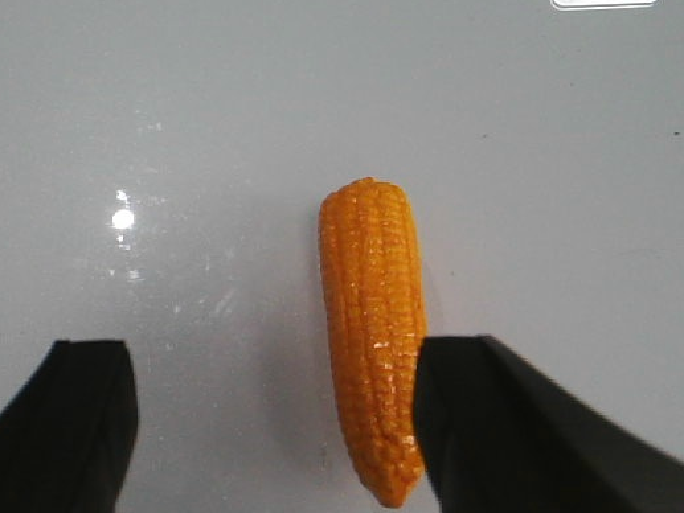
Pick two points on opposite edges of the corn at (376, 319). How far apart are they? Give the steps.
Actual span ≈ 13.4 cm
Edge pixels: (361, 180), (396, 506)
Apparent span = √((396 - 361)² + (506 - 180)²) = 328 px
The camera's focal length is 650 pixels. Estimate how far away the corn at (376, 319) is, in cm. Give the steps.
Distance = focal length · actual span / apparent span = 650 · 13.4 / 328 = 26.6 cm
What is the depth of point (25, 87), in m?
0.388
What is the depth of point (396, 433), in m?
0.247
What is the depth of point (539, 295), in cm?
30.9
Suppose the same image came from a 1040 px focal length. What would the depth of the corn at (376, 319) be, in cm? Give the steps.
Distance = focal length · actual span / apparent span = 1040 · 13.4 / 328 = 42.5 cm
